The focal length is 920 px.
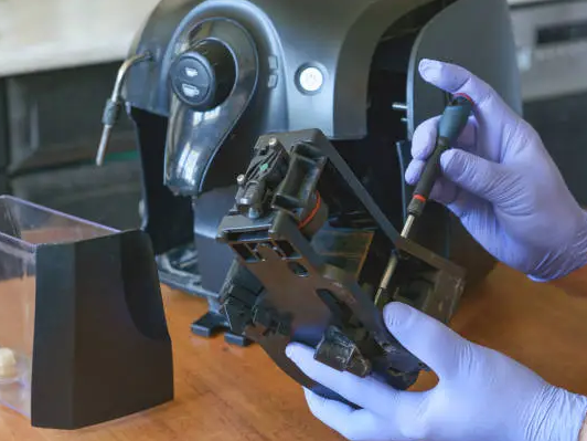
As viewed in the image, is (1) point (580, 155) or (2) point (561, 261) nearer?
(2) point (561, 261)

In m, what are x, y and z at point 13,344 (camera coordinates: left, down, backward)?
(0.28, 0.13, -0.93)

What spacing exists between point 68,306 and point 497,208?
49cm

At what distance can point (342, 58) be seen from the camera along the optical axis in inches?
37.5

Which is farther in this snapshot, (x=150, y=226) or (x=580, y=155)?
(x=580, y=155)

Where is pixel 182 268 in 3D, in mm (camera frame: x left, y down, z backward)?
(141, 60, -1166)

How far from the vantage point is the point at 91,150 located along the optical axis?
5.73ft

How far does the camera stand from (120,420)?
0.88 metres

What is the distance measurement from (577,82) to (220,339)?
1514 mm

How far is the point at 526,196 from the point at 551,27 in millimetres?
1282

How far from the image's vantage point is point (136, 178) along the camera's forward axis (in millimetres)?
1804

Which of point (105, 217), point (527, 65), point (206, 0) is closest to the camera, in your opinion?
point (206, 0)

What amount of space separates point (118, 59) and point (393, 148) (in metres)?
0.81

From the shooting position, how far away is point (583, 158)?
7.62 feet

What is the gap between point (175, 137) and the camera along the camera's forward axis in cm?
100

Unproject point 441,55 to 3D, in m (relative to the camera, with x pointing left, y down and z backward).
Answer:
(-0.16, -0.18, -1.01)

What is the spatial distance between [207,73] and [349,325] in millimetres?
318

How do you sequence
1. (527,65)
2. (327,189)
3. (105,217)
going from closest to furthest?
(327,189) → (105,217) → (527,65)

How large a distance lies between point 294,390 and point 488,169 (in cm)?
31

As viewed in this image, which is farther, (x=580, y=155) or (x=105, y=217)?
(x=580, y=155)

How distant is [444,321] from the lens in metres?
0.87

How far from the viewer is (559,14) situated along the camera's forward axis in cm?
216

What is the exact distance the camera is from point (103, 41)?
167 cm
